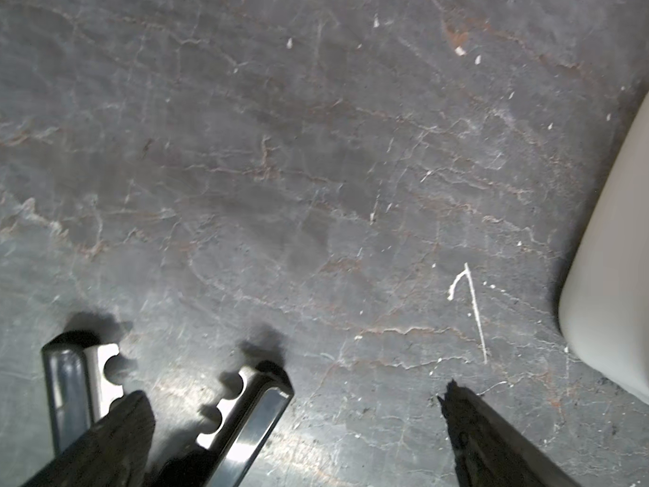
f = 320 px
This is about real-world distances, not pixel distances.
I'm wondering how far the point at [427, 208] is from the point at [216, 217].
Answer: My estimate is 0.13 metres.
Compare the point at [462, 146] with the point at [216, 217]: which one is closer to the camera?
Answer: That's the point at [216, 217].
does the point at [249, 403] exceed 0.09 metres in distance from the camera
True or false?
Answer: true
